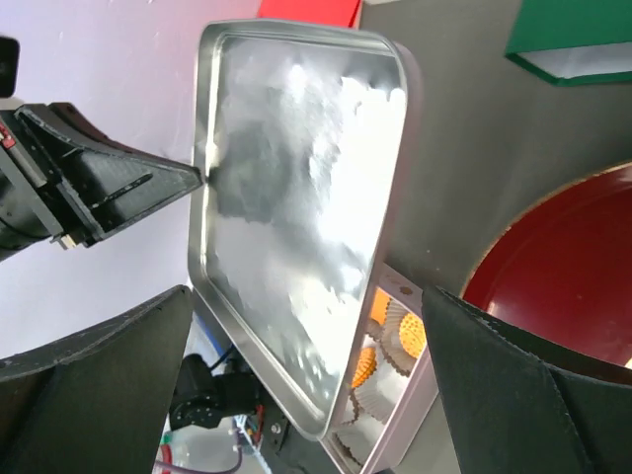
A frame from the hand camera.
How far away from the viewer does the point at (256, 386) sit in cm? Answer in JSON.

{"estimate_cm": 58.7}

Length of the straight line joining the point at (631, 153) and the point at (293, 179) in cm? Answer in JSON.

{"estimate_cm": 23.9}

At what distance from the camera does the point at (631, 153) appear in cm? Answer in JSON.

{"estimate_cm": 26.4}

